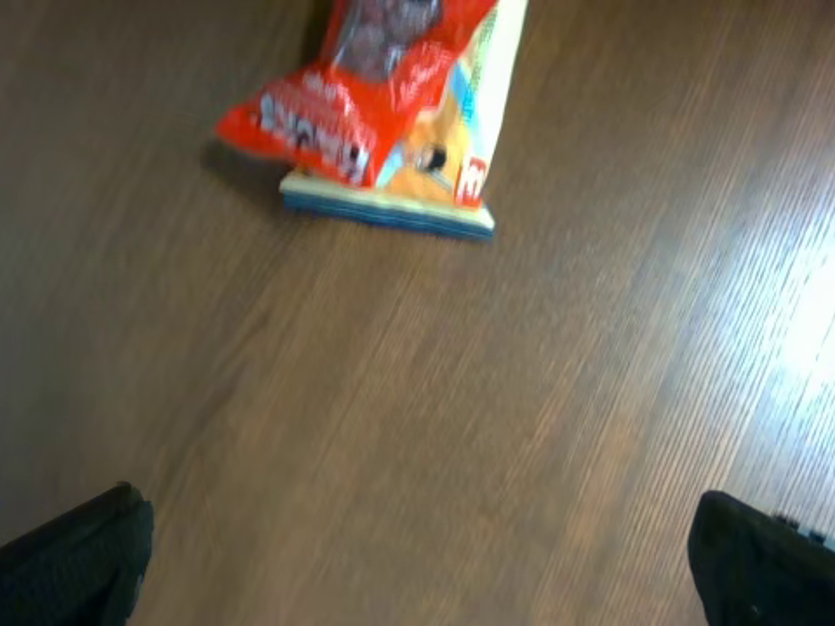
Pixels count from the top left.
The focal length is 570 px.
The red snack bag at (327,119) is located 266 millimetres from the end effector's fingertips.
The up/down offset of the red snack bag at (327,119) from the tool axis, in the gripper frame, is 38 millimetres up.
